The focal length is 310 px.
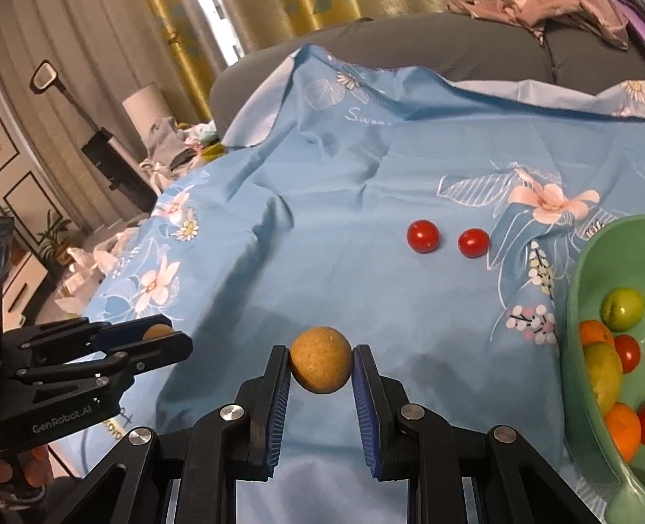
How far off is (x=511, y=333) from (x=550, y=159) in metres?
0.27

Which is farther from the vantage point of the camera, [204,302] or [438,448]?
[204,302]

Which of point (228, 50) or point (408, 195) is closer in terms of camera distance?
point (408, 195)

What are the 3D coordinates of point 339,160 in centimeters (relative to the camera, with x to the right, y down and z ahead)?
(2.3, -13.4, 39.4)

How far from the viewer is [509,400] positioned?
0.482 ft

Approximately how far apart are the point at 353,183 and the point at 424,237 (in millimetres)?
117

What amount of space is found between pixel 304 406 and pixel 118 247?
0.71 metres

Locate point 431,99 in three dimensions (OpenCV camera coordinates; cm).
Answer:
(19.1, -28.6, 46.7)

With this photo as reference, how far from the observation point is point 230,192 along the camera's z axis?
47.5 centimetres

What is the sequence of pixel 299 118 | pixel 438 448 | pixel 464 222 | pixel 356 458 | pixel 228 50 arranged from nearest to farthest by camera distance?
pixel 438 448 < pixel 356 458 < pixel 464 222 < pixel 299 118 < pixel 228 50

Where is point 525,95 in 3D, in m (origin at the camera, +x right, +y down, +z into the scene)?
(0.349, -0.292, 0.393)

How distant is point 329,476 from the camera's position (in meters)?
0.14

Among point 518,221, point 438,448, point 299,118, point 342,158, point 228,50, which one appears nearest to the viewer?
point 438,448

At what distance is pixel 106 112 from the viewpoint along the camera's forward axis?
112.5cm

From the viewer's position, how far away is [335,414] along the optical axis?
0.19 m

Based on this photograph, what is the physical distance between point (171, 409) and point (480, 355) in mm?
243

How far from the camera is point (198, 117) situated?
45.53 inches

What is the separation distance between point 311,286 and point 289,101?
0.46 metres

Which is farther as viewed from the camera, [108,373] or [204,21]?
[204,21]

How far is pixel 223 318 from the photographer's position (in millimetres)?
276

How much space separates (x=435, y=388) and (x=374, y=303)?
0.09 meters

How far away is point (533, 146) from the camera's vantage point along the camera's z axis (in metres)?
0.34

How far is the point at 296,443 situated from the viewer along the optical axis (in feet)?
0.58
